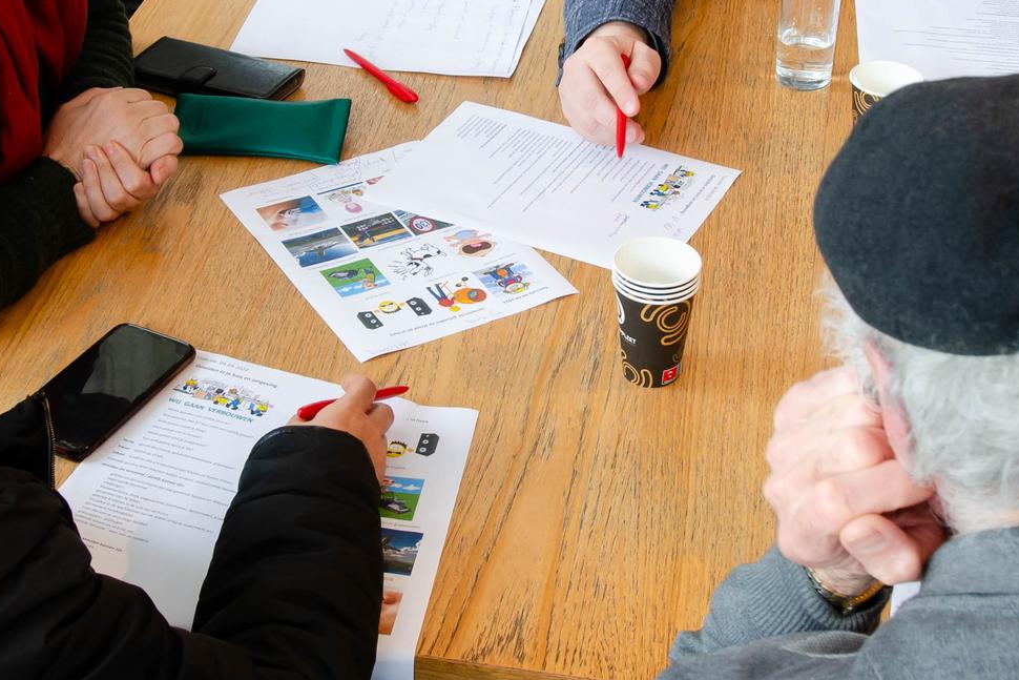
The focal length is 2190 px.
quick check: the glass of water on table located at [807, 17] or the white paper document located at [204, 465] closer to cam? the white paper document
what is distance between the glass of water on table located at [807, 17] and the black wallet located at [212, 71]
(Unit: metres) 0.58 metres
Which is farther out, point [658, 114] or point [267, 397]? point [658, 114]
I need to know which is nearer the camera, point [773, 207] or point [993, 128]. point [993, 128]
